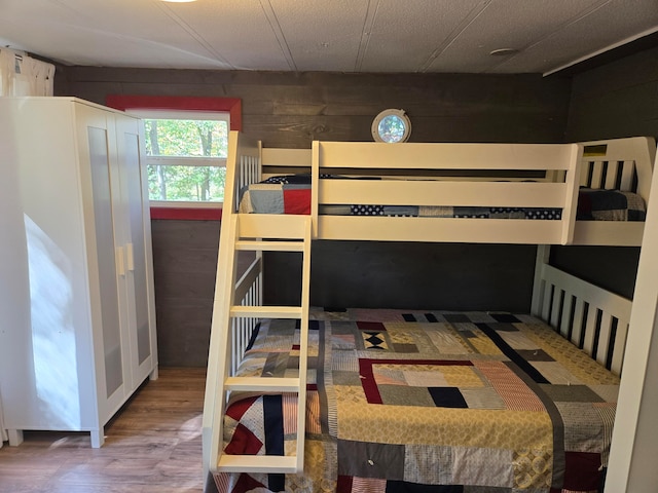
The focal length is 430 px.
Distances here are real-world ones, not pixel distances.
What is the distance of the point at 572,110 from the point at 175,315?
2.98 metres

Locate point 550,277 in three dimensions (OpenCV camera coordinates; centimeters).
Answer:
(140, 20, 272)

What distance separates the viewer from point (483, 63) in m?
2.45

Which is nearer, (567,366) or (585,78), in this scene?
(567,366)

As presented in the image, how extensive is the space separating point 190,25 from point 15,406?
2.08 meters

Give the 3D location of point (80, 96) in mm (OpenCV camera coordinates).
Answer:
(-1638, -994, 2832)

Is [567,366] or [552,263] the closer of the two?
[567,366]

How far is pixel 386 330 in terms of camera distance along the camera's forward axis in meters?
2.44

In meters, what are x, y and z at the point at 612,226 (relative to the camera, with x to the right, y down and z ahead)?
(1.20, -0.09, 1.83)

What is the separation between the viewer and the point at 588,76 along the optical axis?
2539mm

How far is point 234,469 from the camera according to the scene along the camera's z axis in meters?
1.48

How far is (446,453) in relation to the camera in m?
1.59

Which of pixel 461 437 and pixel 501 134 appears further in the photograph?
pixel 501 134

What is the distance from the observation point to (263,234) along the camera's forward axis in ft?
5.62

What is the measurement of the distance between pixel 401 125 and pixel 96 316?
2.11m

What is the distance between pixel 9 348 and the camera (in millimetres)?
2170

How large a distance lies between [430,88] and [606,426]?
2.09 metres

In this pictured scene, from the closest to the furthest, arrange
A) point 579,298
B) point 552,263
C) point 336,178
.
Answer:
point 336,178 → point 579,298 → point 552,263

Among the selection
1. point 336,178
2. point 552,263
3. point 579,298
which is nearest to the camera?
point 336,178

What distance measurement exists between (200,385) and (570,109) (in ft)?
9.87

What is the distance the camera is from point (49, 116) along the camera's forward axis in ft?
6.51

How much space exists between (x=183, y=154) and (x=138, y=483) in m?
1.99

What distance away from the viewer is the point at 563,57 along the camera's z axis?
2.28 m
